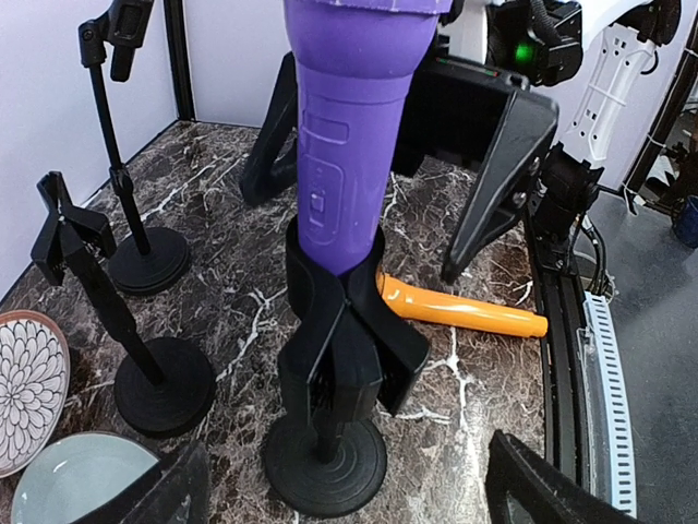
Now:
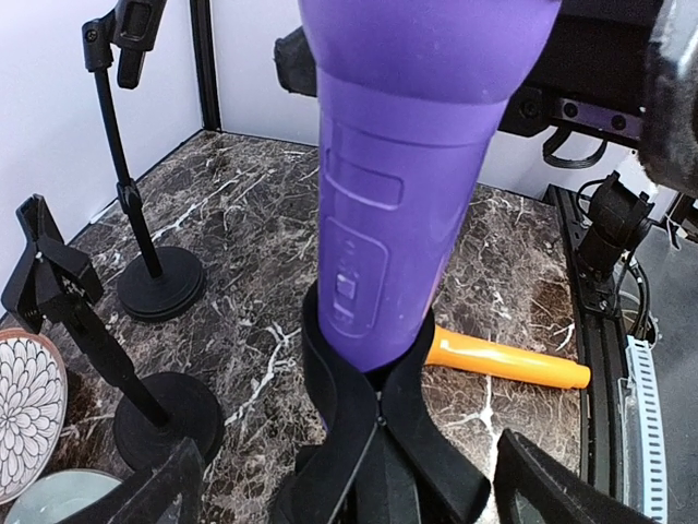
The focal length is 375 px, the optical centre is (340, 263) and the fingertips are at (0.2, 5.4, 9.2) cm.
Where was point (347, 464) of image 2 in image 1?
[324, 328]
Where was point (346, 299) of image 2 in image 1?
[318, 213]
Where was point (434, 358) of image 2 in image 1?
[401, 311]
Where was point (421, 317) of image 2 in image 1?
[372, 233]
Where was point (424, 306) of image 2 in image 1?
[373, 224]
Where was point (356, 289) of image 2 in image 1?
[324, 203]
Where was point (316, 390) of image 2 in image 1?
[297, 292]
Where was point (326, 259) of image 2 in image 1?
[300, 184]
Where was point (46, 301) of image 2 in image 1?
[71, 254]
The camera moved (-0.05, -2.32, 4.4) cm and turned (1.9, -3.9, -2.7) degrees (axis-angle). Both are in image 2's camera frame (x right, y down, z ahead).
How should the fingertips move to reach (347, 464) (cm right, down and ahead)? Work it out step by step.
Match in image 1: (324, 328)
Lens distortion: too large to triangulate
Depth ≈ 8.3 cm
Right of the camera ≈ 0.2 cm
Down from the camera ≈ 4.9 cm
From the fingertips = (right, down, depth) - fingertips = (0.2, 4.9, 8.3) - (0.2, 5.4, 9.2) = (0.0, -0.5, -0.9) cm
If I closed now, would that point be between the fingertips? yes
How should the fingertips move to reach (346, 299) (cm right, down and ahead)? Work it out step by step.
Match in image 1: (318, 213)
Lens distortion: small
Corrected for the turn = (318, 213) rotated by (-1.9, 3.9, 2.7) degrees = (346, 225)
Disparity in y = 225 - 299 = -74 px
Pixels from centre = 225 - 263 = -38 px
Depth = (focal length × move down - pixels from centre × move ahead) / disparity = (375 × (-2.32) - (-38) × 4.4) / (-74) = (-870 - (-167.2)) / (-74) = -702.8 / (-74) = 9.5 cm
Right of the camera = (x - centre x) × depth / focal length = (346 - 340) × 9.5 / 375 = 0.2 cm
Down from the camera = (y - centre y) × depth / focal length = (299 - 263) × 9.5 / 375 = 0.9 cm
From the fingertips = (right, down, depth) - fingertips = (0.2, 0.9, 9.5) - (0.2, 5.4, 9.2) = (0.0, -4.5, 0.3) cm
If I closed now, would that point be between the fingertips? no
